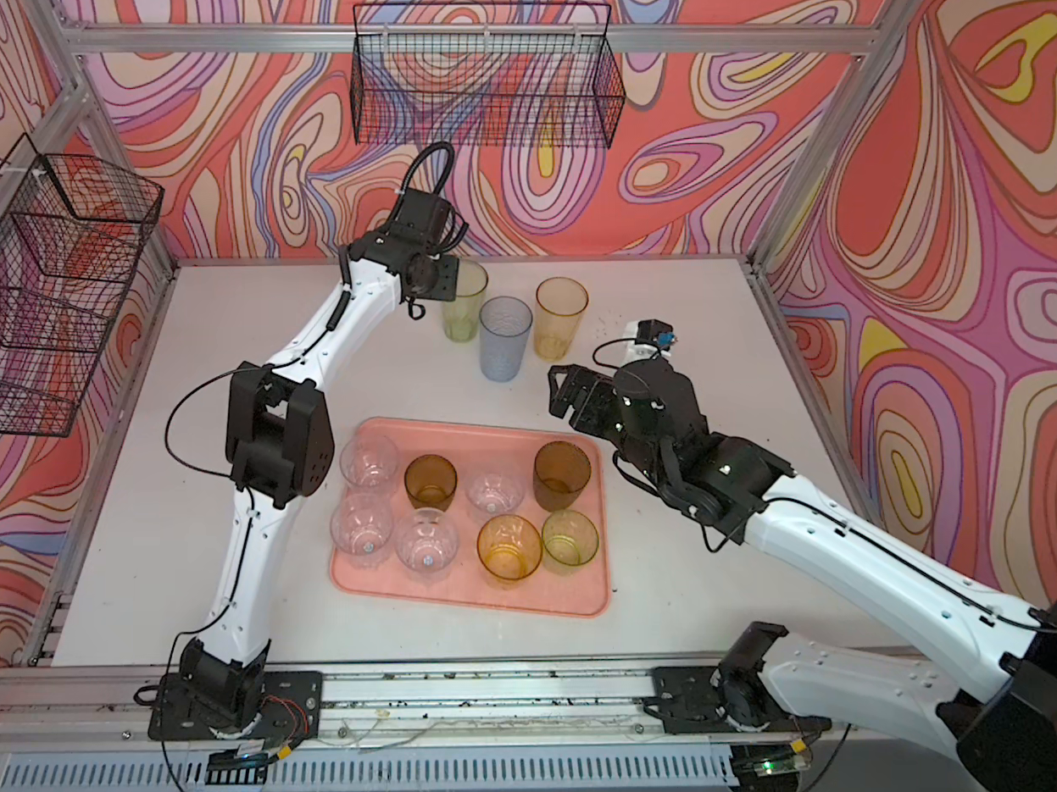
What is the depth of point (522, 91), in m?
1.014
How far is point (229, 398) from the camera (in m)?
0.596
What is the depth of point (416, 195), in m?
0.773
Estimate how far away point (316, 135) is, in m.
1.064
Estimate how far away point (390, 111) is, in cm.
103.2
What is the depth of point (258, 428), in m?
0.616
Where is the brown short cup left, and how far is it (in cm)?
(431, 477), 87.2 cm
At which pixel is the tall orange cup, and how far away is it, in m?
(560, 301), 0.989 m
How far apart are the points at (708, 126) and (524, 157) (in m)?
0.311
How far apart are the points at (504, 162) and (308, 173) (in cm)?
35.2
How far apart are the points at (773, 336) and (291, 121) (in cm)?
93.3
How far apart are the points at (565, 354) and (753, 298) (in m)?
0.415
